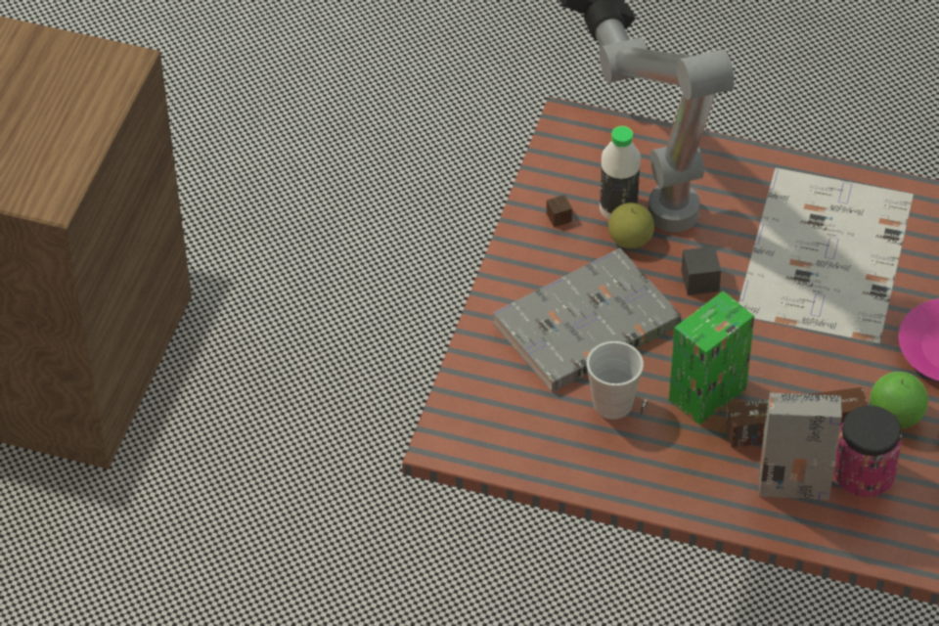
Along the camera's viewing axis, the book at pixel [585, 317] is 4.06 m out.
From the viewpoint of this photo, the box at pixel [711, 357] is 3.86 m away.
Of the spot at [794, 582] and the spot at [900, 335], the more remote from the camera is the spot at [794, 582].
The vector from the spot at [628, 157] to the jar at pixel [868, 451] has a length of 0.60 m.
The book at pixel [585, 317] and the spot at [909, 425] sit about 0.49 m from each other.
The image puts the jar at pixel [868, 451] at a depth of 3.81 m.
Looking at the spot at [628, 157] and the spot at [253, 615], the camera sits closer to the spot at [628, 157].
